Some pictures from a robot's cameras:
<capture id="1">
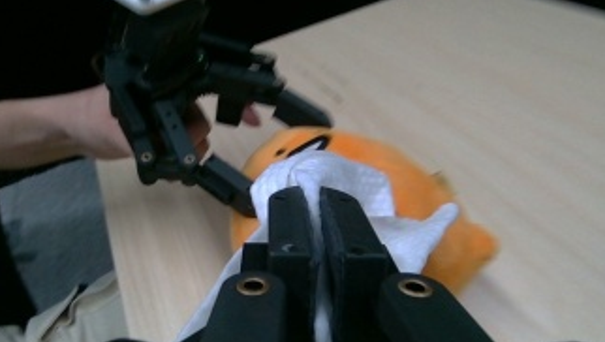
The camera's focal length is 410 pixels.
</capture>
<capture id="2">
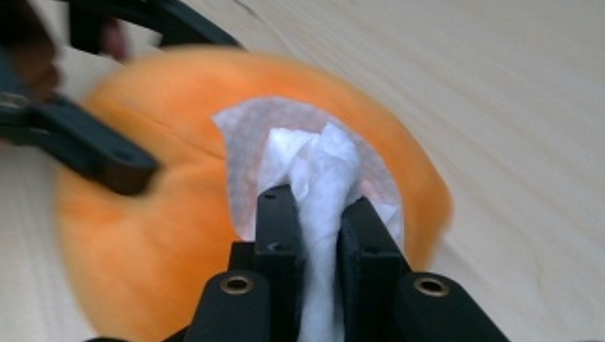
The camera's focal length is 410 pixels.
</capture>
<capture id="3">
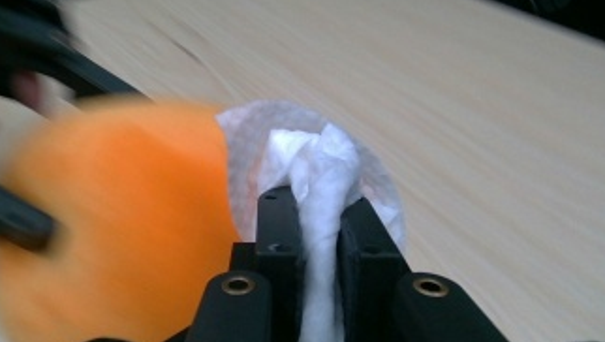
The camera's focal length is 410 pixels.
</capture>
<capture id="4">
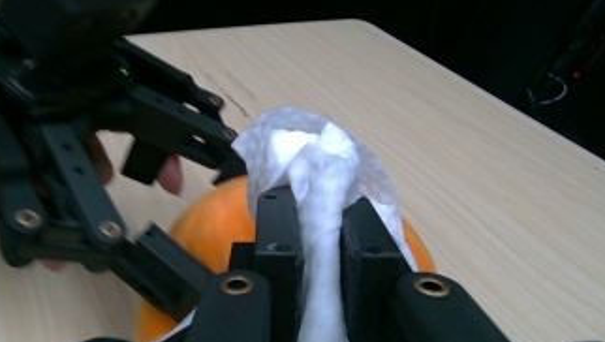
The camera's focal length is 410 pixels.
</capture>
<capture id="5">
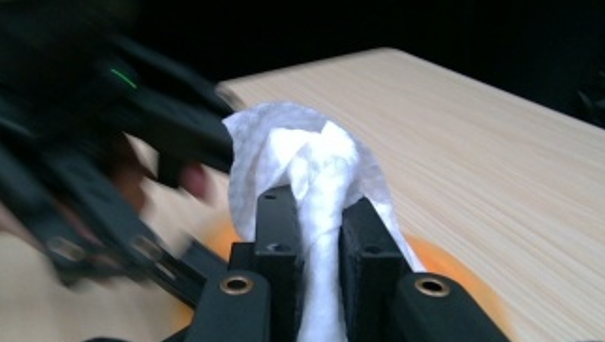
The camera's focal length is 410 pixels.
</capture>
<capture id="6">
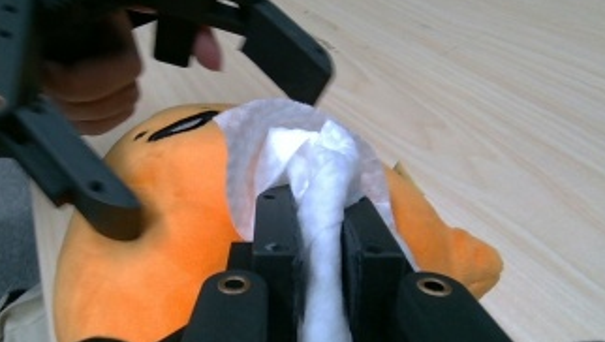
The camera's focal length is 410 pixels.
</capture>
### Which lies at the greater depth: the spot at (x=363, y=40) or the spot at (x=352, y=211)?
The spot at (x=363, y=40)

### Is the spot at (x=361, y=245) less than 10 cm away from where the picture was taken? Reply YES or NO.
YES

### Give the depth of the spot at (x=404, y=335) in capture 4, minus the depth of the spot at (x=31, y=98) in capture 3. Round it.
-10 cm

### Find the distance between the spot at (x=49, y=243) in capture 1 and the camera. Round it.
About 125 cm

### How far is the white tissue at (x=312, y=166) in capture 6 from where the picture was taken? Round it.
About 10 cm

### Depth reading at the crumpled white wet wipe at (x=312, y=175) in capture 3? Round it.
About 10 cm

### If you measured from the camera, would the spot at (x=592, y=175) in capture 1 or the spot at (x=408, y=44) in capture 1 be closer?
The spot at (x=592, y=175) in capture 1

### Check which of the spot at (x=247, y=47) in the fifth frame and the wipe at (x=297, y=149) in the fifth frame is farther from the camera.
The spot at (x=247, y=47) in the fifth frame

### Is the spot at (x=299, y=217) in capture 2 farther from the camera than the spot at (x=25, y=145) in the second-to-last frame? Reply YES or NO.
NO

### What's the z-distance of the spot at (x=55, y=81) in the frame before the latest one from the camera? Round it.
About 14 cm

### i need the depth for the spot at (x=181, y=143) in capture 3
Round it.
About 12 cm

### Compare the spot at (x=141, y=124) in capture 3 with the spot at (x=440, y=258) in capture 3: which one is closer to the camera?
The spot at (x=141, y=124) in capture 3

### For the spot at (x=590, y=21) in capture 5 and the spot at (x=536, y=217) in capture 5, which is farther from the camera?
The spot at (x=590, y=21) in capture 5

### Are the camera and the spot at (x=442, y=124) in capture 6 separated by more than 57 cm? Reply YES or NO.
NO

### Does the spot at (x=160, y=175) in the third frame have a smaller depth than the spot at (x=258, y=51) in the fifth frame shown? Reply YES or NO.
YES

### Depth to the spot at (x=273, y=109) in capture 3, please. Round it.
About 13 cm

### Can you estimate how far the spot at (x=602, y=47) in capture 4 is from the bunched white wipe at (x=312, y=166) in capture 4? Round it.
About 190 cm

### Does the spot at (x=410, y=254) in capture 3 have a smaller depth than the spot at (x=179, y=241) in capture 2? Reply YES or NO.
NO

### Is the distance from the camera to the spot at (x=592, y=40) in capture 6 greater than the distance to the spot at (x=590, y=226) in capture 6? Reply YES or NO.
YES

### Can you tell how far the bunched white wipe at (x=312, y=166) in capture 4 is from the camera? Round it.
About 10 cm

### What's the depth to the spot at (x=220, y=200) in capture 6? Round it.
About 10 cm

